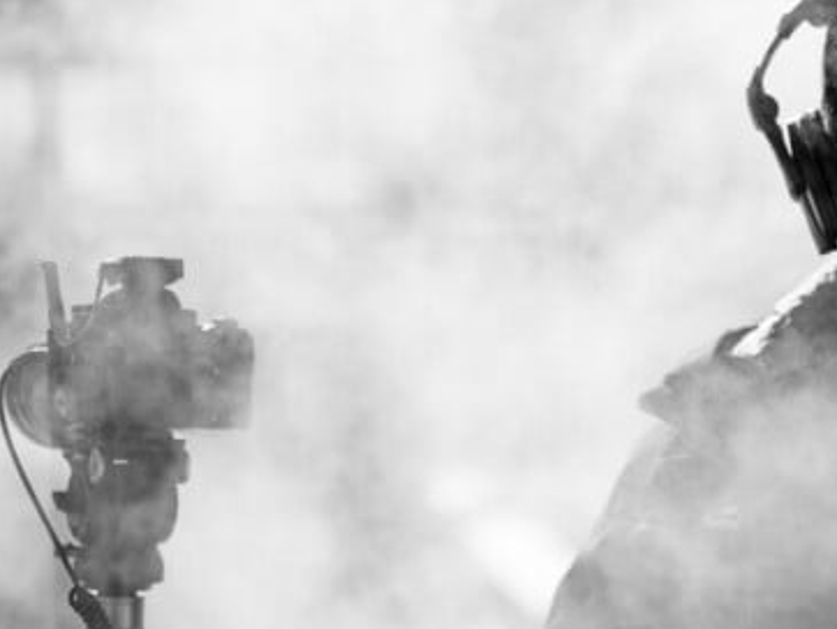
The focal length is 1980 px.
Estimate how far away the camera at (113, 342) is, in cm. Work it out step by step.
Endpoints: (2, 374), (254, 373)
Physical size ≈ 30.4 cm
Apparent size = √((254 − 2)² + (374 − 373)²) = 252 px
Distance from the camera = focal length × physical size ÷ apparent size = 1980 × 30.4 ÷ 252 = 238.9 cm
